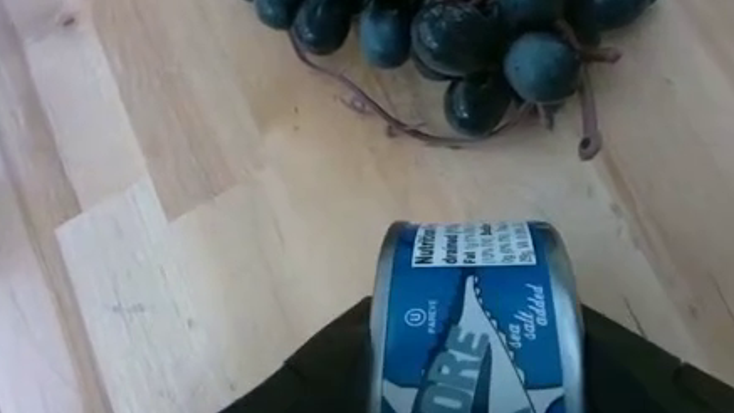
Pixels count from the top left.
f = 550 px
The distance from the camera to the spot at pixel x=88, y=19 comes out to 22 centimeters.
Between the blue tuna can at x=476, y=358 and the spot at pixel x=526, y=94, the more distant from the lens is the spot at pixel x=526, y=94.
The segment joining the spot at pixel x=481, y=193 and the blue tuna can at x=476, y=358 has a length of 9 centimeters.
The spot at pixel x=676, y=20 and the spot at pixel x=536, y=398 differ in depth, and the closer of them is the spot at pixel x=536, y=398.
Checking the spot at pixel x=47, y=224 against the spot at pixel x=481, y=193, the farther from the camera turns out to be the spot at pixel x=47, y=224.
Measured from the camera, the spot at pixel x=704, y=133 is 15 centimeters away.
The vector from the spot at pixel x=47, y=224 to the spot at pixel x=536, y=398 has a length of 20 centimeters.
